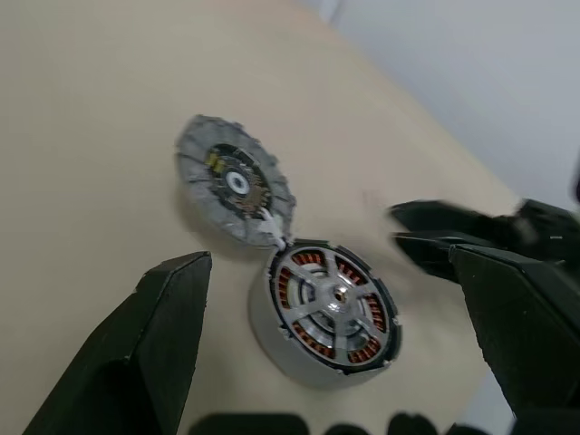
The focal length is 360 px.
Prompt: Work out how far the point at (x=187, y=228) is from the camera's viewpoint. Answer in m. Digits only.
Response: 0.224

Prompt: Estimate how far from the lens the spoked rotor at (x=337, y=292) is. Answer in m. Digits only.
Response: 0.215

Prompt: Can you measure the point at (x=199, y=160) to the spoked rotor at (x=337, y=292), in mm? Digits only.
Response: 111

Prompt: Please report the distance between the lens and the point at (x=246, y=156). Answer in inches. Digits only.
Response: 9.3

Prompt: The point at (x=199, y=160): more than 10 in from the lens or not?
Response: No.

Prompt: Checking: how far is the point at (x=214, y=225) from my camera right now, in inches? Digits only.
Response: 7.3

